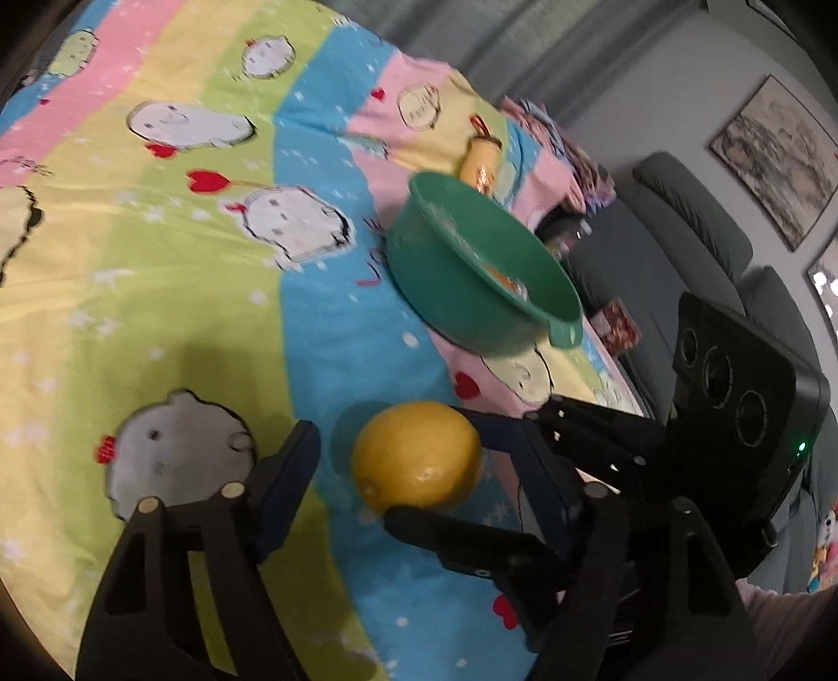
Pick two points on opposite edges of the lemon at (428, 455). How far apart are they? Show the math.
Actual span ≈ 5.5 cm
Endpoints: (352, 461), (481, 451)
Apparent span = sqrt((481 - 352)^2 + (461 - 451)^2) = 129 px
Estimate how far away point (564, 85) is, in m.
0.980
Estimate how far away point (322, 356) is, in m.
0.180
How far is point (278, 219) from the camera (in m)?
0.225
